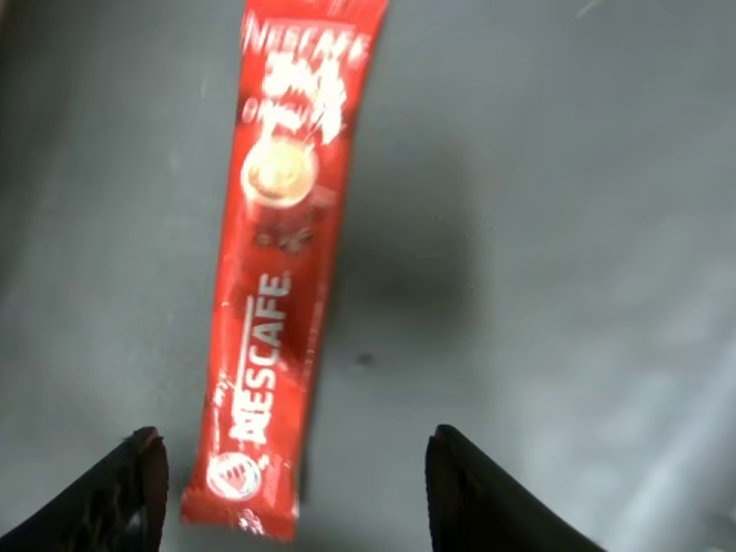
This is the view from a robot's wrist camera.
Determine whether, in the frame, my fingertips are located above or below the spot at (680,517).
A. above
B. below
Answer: A.
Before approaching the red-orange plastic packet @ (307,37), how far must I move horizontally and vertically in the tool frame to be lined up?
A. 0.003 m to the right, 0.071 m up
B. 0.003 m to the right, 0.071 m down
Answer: A.
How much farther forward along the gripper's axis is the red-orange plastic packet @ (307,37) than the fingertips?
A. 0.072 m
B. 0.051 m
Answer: A.
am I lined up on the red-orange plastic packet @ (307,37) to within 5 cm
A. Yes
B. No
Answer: B.
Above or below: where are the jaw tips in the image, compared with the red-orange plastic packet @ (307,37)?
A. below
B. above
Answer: A.
